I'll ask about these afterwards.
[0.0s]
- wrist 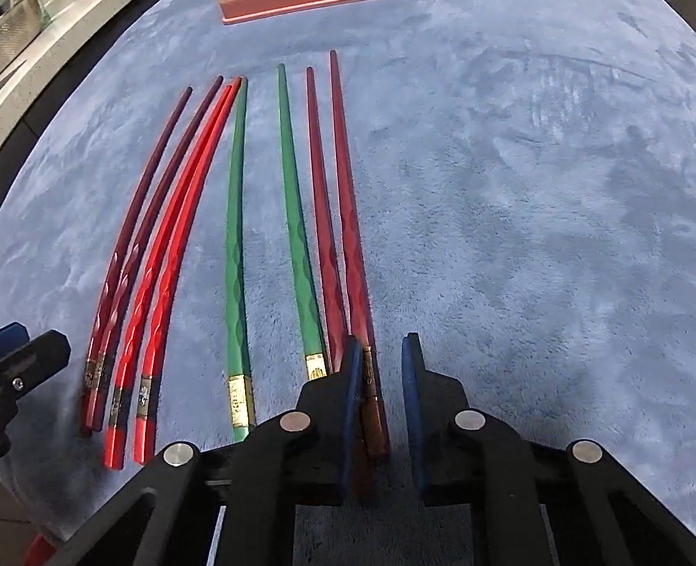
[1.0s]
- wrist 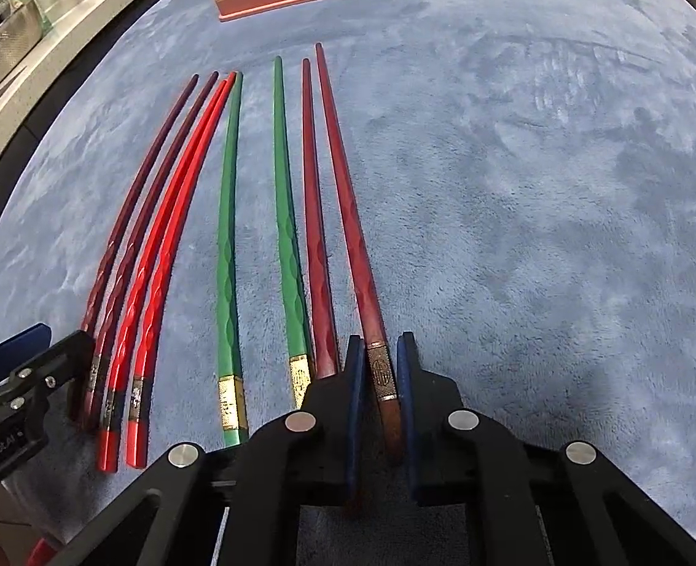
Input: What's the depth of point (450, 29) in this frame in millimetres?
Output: 195mm
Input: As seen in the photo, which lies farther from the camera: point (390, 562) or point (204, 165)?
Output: point (204, 165)
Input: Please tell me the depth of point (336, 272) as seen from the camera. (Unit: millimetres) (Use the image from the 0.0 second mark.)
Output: 153mm
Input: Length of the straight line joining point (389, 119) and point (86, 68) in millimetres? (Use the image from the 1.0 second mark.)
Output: 549mm
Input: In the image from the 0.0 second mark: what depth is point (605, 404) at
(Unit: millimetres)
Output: 107mm
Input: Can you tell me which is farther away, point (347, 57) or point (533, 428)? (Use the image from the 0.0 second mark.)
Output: point (347, 57)
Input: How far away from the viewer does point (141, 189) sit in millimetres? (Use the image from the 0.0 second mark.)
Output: 205mm
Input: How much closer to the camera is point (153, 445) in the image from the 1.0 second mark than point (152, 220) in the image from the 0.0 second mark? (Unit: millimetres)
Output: 58mm
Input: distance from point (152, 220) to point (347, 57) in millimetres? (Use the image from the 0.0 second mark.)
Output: 159mm
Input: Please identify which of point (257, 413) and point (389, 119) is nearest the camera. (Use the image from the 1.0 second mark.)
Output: point (257, 413)
